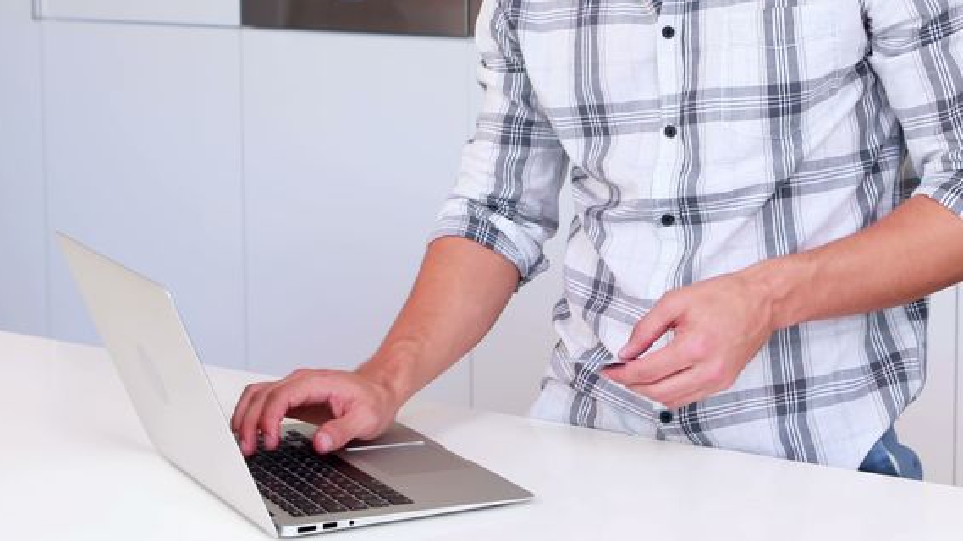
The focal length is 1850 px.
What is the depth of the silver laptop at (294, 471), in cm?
149.5
